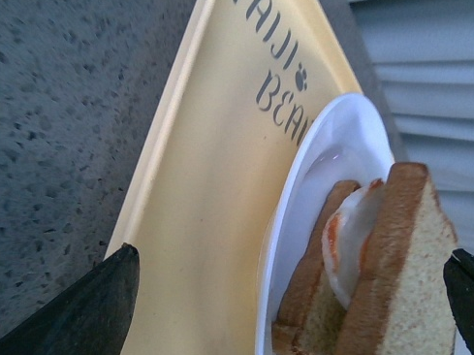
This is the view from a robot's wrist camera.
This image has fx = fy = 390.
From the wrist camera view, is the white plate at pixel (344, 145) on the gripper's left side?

No

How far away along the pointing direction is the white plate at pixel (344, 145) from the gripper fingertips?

140 mm

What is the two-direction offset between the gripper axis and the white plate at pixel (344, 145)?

Right: 48 mm, down: 33 mm

